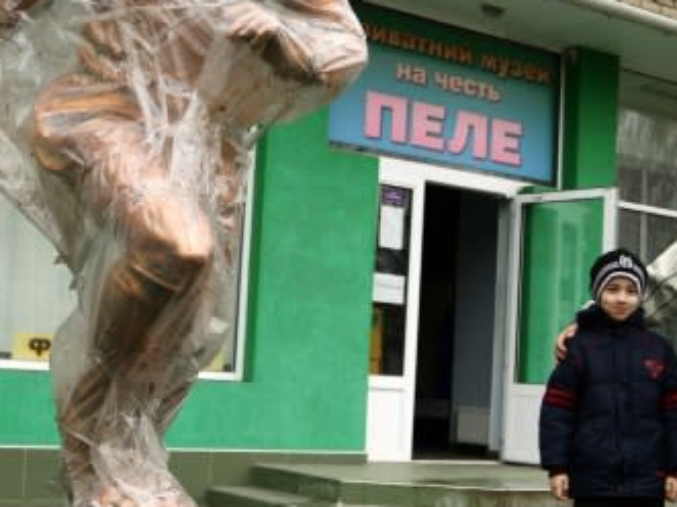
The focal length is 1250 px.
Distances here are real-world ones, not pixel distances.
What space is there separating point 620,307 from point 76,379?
187cm

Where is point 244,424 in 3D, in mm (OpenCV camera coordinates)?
(-670, 1215, 8865)

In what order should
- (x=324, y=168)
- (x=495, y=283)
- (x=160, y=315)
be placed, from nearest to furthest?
(x=160, y=315)
(x=324, y=168)
(x=495, y=283)

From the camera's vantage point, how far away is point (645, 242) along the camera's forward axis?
1176 centimetres

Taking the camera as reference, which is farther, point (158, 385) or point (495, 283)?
point (495, 283)

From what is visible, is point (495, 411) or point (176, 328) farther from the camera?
point (495, 411)

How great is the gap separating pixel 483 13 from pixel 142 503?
7.57 metres

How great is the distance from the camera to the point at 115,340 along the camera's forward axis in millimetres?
3202

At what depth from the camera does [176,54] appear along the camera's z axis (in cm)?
331

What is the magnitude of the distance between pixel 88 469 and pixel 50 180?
790mm

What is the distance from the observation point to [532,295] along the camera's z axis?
10.8m

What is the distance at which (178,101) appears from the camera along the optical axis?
10.9 feet

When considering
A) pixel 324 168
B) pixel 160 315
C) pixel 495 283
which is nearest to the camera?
pixel 160 315

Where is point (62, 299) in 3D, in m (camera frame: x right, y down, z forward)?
(-1.86, 0.31, 8.38)

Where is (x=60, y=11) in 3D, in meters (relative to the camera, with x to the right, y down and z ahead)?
(-0.77, -0.67, 3.46)

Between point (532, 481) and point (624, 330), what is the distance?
475 cm

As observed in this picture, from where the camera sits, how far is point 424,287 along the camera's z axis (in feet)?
42.9

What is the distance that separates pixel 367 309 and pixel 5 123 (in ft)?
20.2

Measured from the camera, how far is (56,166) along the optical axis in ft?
10.8

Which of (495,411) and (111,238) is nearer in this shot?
(111,238)

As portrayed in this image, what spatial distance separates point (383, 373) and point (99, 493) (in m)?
6.89

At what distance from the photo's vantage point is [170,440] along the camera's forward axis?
8478mm

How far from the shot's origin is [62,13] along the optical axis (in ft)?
11.3
